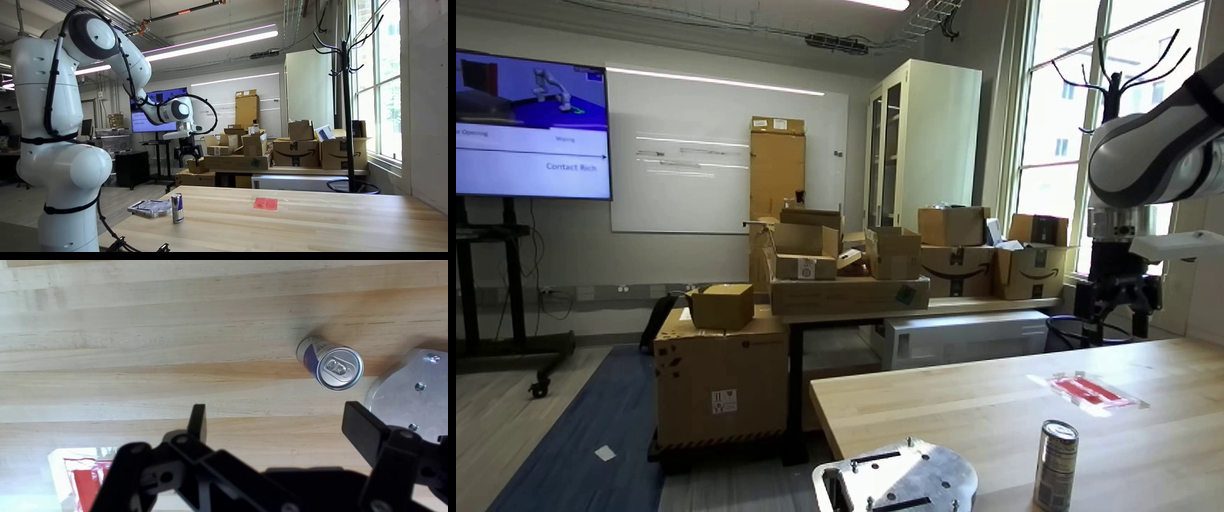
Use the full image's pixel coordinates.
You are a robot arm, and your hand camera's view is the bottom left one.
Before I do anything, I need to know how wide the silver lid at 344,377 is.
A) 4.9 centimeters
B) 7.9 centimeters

A)

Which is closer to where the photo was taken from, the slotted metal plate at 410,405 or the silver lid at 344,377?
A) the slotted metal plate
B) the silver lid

B)

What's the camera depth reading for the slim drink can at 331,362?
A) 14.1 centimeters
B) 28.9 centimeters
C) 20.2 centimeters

B)

